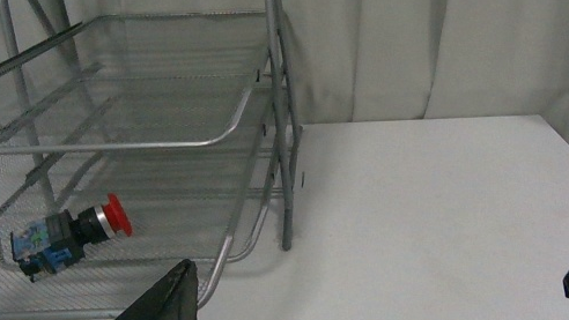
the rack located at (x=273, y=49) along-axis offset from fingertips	406 mm
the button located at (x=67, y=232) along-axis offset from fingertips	195 mm
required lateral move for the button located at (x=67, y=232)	left
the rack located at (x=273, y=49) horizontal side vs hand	left
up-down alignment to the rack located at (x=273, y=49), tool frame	down 75 mm
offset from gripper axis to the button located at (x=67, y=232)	left 208 mm, down 153 mm
